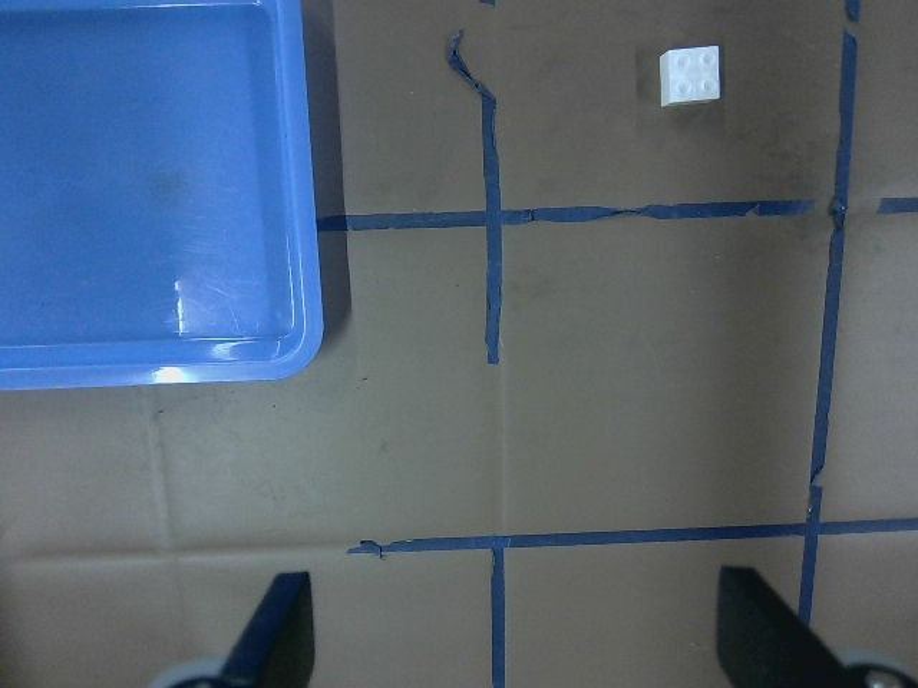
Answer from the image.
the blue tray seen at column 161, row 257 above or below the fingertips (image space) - above
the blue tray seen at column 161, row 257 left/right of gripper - left
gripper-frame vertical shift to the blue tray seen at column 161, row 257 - 9 cm up
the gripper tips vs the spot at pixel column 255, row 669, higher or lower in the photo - higher
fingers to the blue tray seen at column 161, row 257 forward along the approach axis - 30 cm
